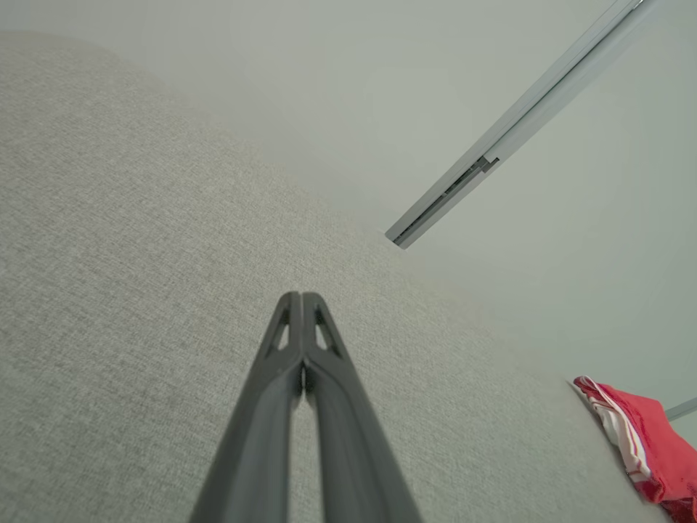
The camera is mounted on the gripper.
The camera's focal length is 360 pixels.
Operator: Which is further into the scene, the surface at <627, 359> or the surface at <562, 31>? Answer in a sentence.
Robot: The surface at <627, 359> is further away.
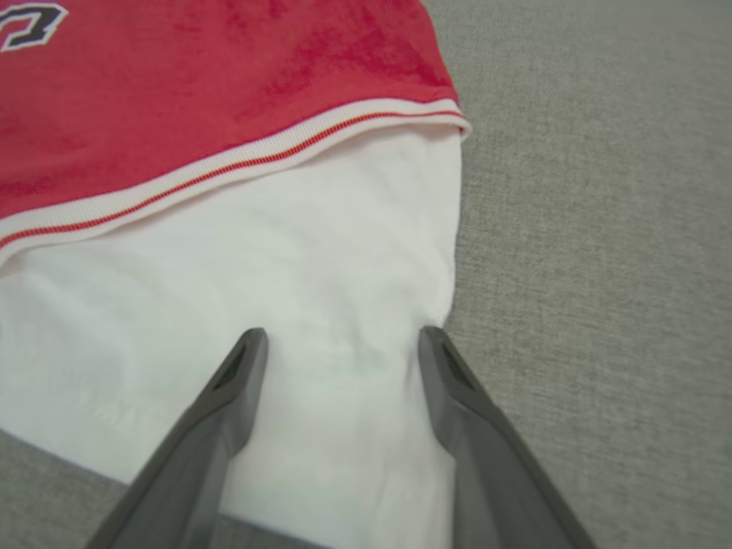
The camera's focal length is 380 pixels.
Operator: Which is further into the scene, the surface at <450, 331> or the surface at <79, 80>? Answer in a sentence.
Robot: The surface at <79, 80> is further away.
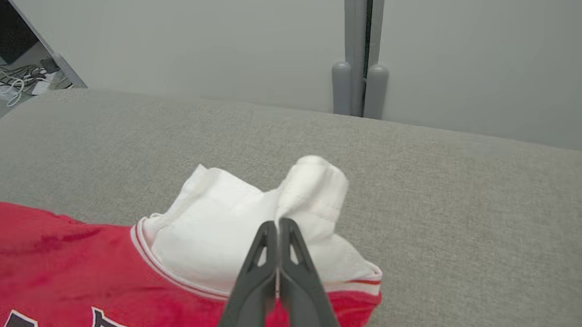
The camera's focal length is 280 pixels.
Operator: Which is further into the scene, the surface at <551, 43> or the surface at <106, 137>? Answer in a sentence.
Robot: The surface at <551, 43> is further away.
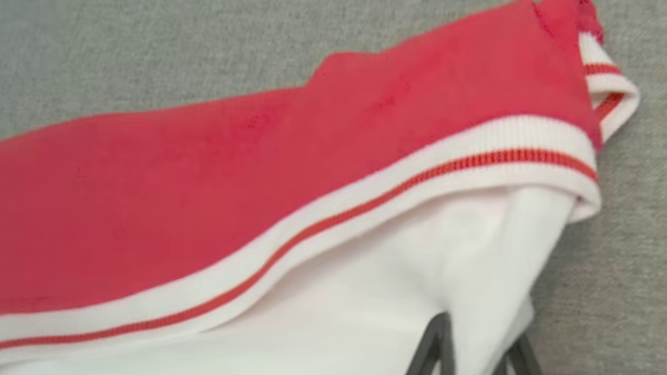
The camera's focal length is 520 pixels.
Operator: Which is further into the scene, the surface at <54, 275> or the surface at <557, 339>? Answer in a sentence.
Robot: The surface at <54, 275> is further away.
